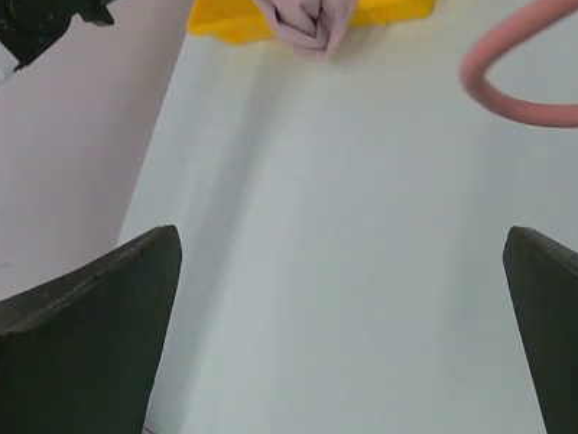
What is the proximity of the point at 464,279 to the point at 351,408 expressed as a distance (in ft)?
0.49

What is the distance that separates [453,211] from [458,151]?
56 millimetres

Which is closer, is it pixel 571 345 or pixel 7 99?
pixel 571 345

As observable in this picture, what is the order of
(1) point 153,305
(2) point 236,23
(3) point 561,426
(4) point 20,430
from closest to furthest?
(4) point 20,430
(3) point 561,426
(1) point 153,305
(2) point 236,23

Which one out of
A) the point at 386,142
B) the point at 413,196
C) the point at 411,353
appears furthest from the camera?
the point at 386,142

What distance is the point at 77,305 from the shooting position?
3.96 inches

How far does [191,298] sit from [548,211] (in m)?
0.43

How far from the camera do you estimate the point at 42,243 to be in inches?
34.00

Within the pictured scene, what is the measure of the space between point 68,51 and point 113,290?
832 millimetres

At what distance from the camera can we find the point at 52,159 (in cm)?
85.6

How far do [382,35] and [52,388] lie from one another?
0.56m

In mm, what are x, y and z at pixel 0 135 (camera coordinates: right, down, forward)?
(-394, -114, 807)

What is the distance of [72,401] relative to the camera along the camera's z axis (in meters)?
0.10

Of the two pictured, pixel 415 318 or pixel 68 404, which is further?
pixel 415 318

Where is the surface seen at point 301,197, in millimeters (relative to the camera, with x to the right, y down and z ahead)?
(14, -22, 608)

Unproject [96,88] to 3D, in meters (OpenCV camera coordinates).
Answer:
(-0.294, -0.197, 0.884)

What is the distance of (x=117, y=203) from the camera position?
93.1cm

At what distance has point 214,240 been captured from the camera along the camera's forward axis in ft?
2.27

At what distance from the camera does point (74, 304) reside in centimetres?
10.0

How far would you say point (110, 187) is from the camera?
0.92m

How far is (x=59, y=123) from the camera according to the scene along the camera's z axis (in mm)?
855

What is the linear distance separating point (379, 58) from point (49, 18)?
12.26 inches

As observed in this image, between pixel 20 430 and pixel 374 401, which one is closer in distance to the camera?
pixel 20 430
